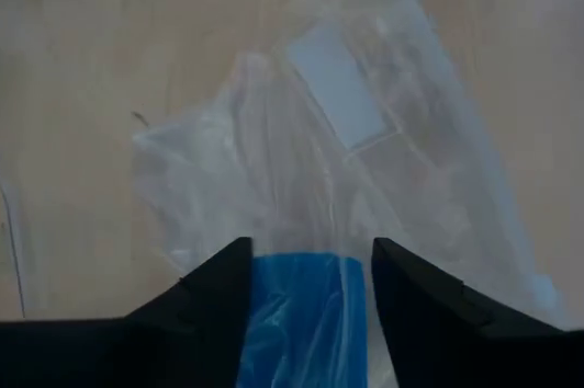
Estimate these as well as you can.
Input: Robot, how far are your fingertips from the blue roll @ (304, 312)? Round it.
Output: About 5 centimeters.
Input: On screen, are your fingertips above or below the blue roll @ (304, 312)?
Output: Above.
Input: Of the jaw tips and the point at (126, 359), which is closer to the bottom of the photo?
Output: The point at (126, 359).
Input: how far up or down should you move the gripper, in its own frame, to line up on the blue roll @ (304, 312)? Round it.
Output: 4 centimeters down.
